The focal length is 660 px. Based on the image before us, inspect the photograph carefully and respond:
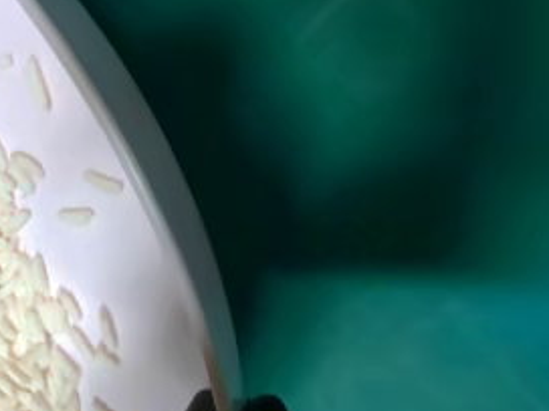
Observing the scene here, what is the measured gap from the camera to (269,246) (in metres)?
0.114

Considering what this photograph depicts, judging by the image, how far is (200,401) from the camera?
0.288 feet

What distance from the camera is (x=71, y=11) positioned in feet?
0.338

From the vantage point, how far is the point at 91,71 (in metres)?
0.099

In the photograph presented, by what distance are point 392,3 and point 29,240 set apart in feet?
0.229

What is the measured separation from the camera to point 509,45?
0.095 meters

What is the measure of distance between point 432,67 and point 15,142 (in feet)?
0.220

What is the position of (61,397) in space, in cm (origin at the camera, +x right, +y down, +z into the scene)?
(-3.8, 3.4, 11.5)

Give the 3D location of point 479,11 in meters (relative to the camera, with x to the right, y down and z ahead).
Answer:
(0.029, -0.028, 0.094)

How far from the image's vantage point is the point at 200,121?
4.34 inches

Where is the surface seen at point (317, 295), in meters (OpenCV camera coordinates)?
(0.007, 0.016, 0.115)

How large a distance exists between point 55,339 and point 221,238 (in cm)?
3.4

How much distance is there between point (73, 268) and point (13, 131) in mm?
25

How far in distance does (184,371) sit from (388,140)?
49mm

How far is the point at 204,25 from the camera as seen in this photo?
4.13 inches

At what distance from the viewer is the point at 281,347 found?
120 millimetres

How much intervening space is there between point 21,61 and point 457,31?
66 mm

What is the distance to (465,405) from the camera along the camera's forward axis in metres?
0.115
